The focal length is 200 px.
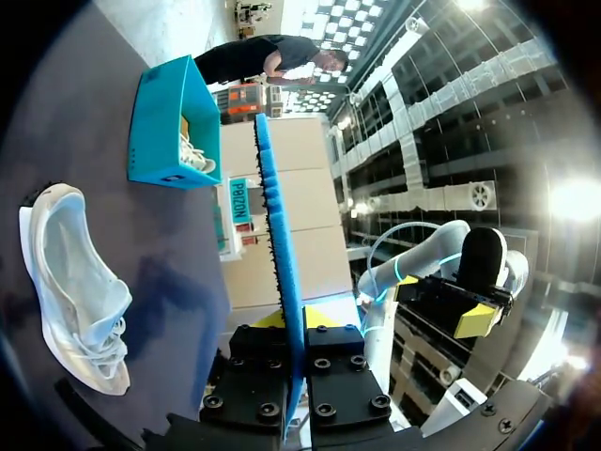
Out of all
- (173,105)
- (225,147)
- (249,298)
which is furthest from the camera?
(225,147)

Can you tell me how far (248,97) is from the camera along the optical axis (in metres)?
3.409

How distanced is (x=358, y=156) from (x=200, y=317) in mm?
7200

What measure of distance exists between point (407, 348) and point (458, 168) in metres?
5.388

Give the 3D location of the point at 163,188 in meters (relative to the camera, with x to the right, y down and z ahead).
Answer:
(-0.387, -0.120, 0.466)

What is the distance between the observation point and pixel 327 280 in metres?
2.274

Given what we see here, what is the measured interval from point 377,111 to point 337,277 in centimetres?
591.7

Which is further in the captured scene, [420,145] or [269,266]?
[420,145]

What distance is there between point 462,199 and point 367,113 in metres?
4.526

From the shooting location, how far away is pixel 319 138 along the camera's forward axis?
2.498 m

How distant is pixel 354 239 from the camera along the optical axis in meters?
7.506

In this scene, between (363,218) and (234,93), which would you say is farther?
(363,218)

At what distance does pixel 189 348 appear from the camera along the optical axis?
44.9 cm

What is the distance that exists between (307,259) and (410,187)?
4.135 meters

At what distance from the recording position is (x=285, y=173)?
243.4 centimetres

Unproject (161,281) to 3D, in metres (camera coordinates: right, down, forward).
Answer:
(-0.350, 0.131, 0.408)

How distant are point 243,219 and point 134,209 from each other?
1429 millimetres

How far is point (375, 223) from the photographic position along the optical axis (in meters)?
6.633

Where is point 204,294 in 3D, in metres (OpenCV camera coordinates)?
(-0.370, 0.251, 0.685)

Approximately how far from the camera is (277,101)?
137.14 inches

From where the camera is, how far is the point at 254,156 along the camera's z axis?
238.9 centimetres

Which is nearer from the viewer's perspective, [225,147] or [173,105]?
[173,105]

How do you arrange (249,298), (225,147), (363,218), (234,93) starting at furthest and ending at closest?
1. (363,218)
2. (234,93)
3. (225,147)
4. (249,298)
